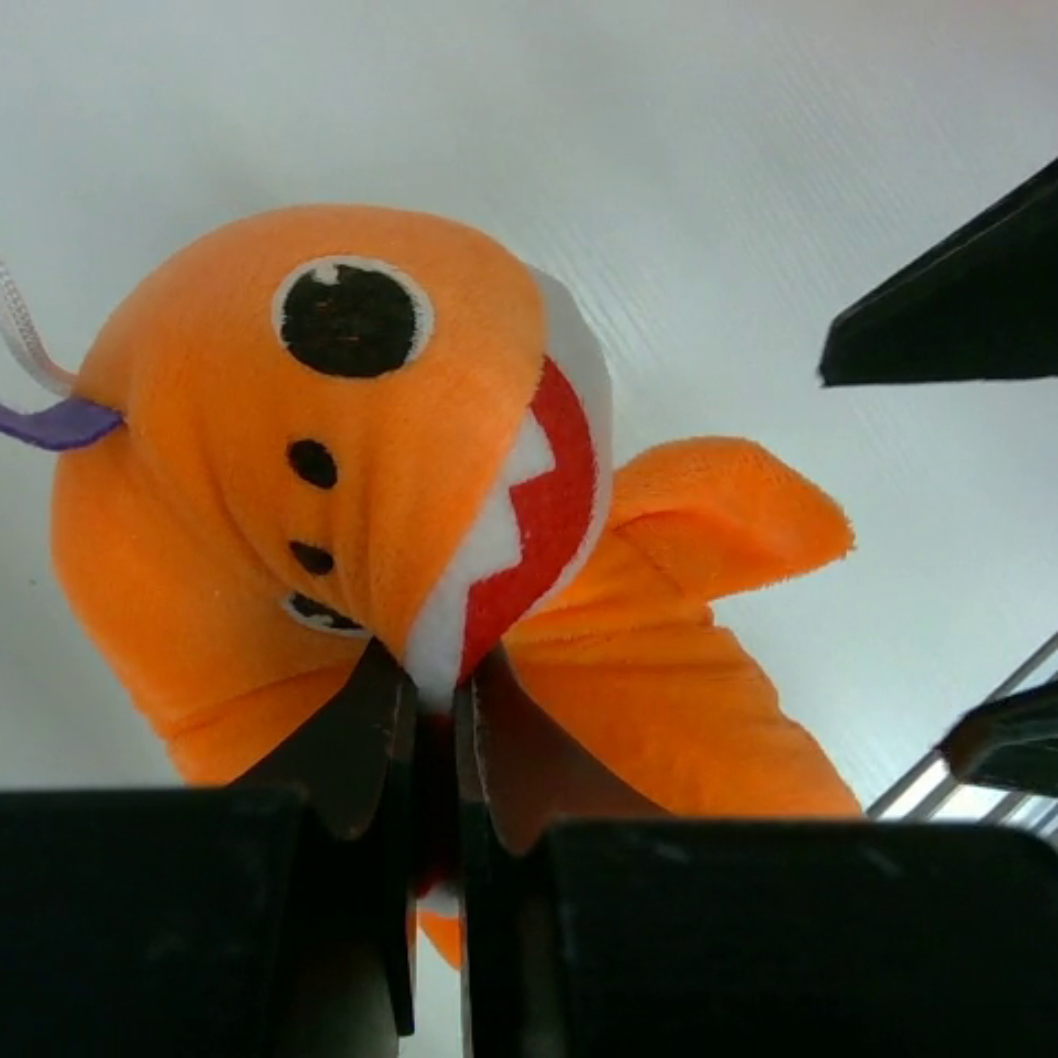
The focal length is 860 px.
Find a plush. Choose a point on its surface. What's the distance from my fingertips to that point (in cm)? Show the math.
Where the fingertips would meet: pixel (437, 641), depth: about 14.9 cm
Plush: pixel (329, 439), depth: about 11.6 cm
Ahead = object depth - fingertip depth = 11.6 - 14.9 = -3.3 cm
Right of the fingertips: about -1.5 cm
Down from the fingertips: about -3.1 cm
Straight-line distance = sqrt(ahead^2 + right^2 + down^2) = sqrt((-3.3)^2 + (-1.5)^2 + (-3.1)^2) = 4.8 cm
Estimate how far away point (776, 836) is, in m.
0.03
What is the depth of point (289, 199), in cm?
31.3
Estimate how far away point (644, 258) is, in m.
0.34
